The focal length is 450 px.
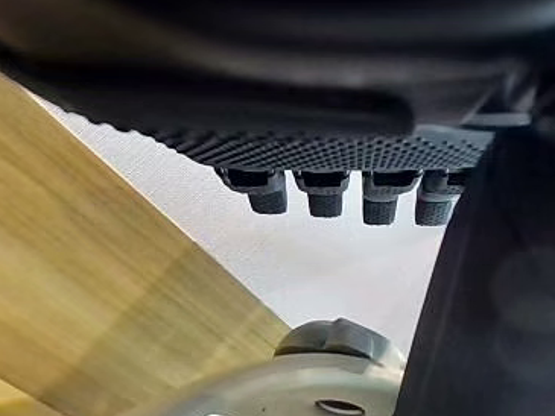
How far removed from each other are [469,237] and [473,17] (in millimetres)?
26

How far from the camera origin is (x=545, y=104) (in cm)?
4.9

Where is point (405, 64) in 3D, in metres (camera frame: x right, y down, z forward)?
(0.014, -0.016, 0.050)

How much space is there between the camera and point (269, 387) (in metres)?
0.12

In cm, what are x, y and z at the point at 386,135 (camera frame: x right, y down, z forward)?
(1.5, -1.0, 6.0)

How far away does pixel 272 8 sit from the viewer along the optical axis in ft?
0.16

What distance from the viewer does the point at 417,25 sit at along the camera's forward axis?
4.6 cm

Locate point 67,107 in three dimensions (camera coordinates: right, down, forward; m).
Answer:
(-0.028, -0.014, 0.070)

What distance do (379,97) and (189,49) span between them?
22 millimetres

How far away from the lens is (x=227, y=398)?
126 millimetres

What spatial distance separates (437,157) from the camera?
73 mm

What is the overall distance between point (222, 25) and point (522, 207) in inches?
1.56

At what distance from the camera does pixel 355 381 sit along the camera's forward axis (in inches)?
4.53

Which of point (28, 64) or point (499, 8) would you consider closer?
point (499, 8)

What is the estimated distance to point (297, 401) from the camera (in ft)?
0.42

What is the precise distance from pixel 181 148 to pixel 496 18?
5.9 cm

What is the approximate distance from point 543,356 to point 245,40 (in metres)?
0.05

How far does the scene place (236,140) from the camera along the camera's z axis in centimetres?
7.4
